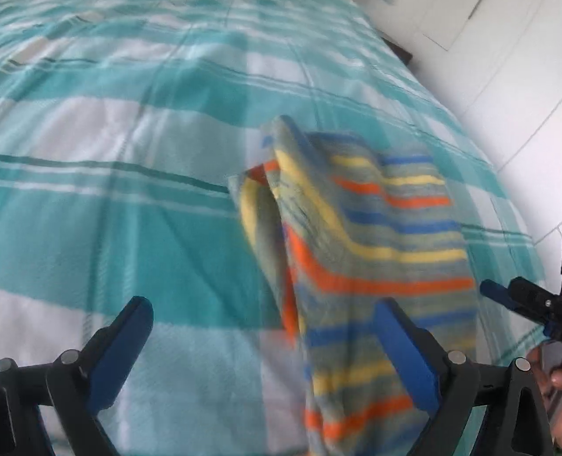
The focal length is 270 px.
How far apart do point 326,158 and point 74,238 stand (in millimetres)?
188

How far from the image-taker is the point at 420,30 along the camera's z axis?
4.108ft

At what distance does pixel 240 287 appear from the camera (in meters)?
0.146

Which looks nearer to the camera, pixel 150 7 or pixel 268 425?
pixel 268 425

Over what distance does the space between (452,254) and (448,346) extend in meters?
0.075

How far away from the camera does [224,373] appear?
0.119 metres

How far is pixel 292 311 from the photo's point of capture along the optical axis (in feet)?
0.469

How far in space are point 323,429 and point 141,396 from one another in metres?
0.092

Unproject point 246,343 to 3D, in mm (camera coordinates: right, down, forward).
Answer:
(-17, 61, 132)

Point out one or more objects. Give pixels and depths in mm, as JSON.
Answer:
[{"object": "folded striped garment", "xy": [370, 265], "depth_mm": 168}, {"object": "teal plaid bed cover", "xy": [89, 177], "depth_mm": 138}]

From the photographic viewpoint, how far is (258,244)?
0.159 meters

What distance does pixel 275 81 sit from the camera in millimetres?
270

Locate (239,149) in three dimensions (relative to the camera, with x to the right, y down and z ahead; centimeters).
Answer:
(-3.1, -6.0, 19.8)

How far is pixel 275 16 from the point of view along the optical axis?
1.753 feet

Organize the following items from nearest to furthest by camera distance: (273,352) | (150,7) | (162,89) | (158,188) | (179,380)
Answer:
(179,380), (273,352), (158,188), (162,89), (150,7)

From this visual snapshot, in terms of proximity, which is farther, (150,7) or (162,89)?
(150,7)

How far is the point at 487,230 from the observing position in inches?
11.32

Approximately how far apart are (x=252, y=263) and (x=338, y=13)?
3.602 ft
